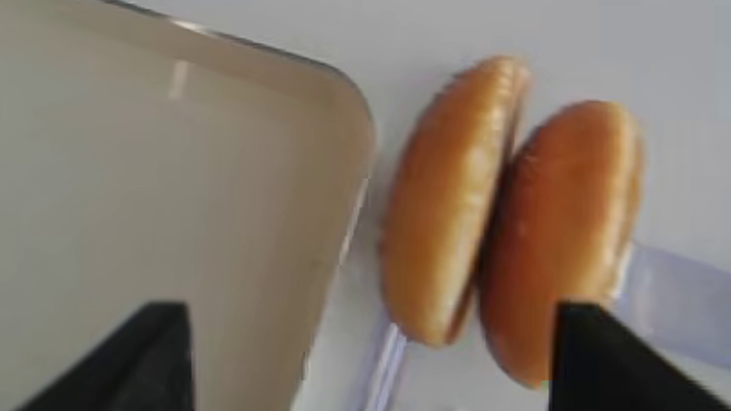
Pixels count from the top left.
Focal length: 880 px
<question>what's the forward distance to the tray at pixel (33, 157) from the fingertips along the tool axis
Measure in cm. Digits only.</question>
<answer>22.5</answer>
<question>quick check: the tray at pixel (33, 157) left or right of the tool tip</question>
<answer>left</answer>
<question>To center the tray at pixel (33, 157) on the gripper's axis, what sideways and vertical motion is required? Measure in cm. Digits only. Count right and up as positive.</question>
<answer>(-13.3, -5.3)</answer>
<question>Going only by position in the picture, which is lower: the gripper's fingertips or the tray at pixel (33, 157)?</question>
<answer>the gripper's fingertips</answer>
